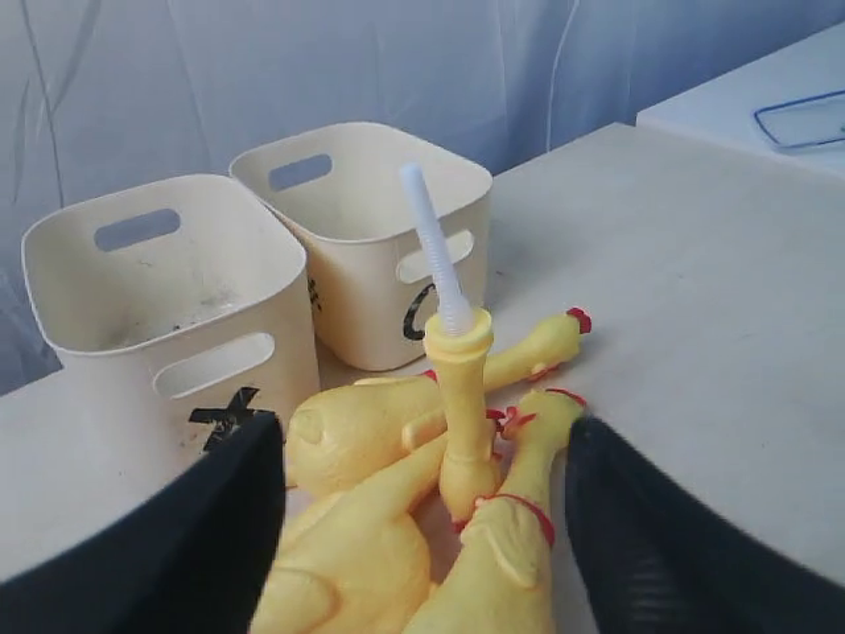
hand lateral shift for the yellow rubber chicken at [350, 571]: 1.5 in left.
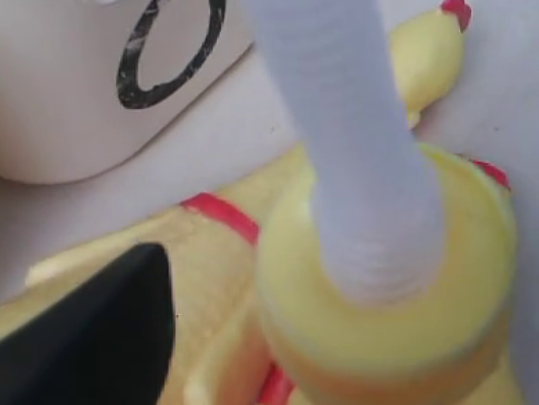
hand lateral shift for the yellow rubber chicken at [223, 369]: 1.7 in left.
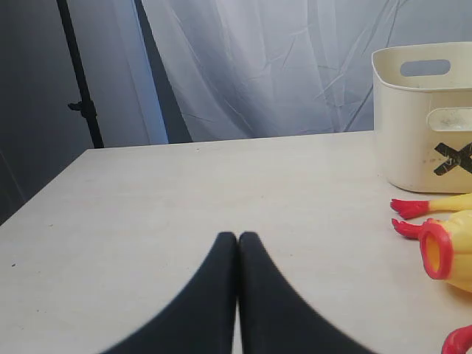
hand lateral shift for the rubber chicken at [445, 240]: 6.6 in right.
